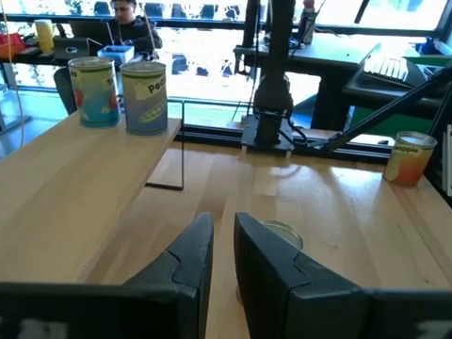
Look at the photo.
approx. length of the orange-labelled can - 109 millimetres.
